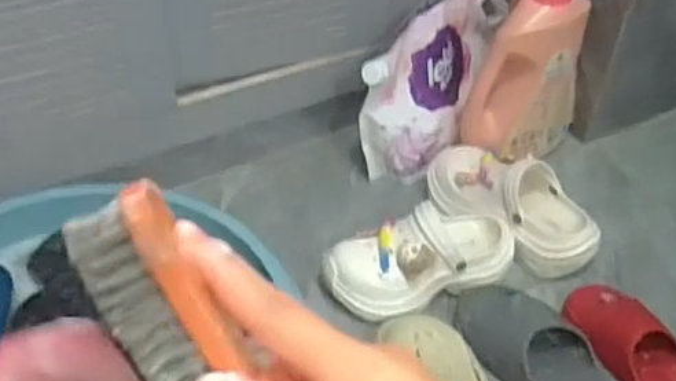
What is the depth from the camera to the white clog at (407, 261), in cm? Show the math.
Edge pixels: (327, 289), (507, 222)
Physical size across the view ≈ 24.7 cm
Size in the image = √((507 − 327)² + (289 − 222)²) = 192 px
Focal length ≈ 810 px
Distance from the camera = focal length × physical size ÷ size in the image = 810 × 24.7 ÷ 192 = 104.2 cm
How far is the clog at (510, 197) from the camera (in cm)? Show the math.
Edge pixels: (440, 152), (594, 255)
Physical size across the view ≈ 25.4 cm
Size in the image = √((594 − 440)² + (255 − 152)²) = 185 px
Distance from the camera = focal length × physical size ÷ size in the image = 810 × 25.4 ÷ 185 = 111.2 cm
